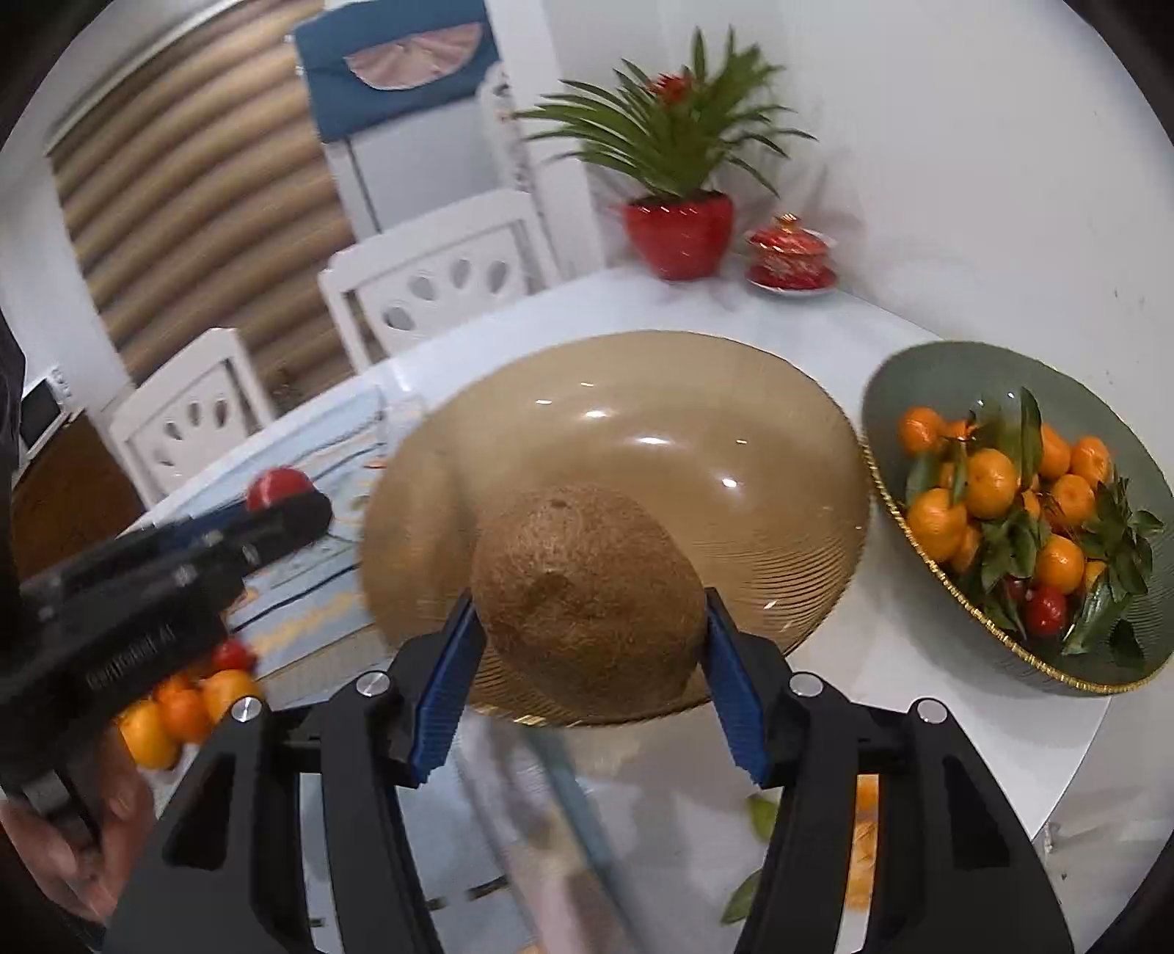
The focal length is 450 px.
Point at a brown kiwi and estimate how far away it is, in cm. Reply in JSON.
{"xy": [588, 599], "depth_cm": 8.8}
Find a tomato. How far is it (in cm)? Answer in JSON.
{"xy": [279, 489], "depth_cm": 13.2}
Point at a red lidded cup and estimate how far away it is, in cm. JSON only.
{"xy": [793, 254], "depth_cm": 41.9}
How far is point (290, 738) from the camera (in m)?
0.060
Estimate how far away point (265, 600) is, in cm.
28.1
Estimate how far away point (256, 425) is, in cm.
65.1
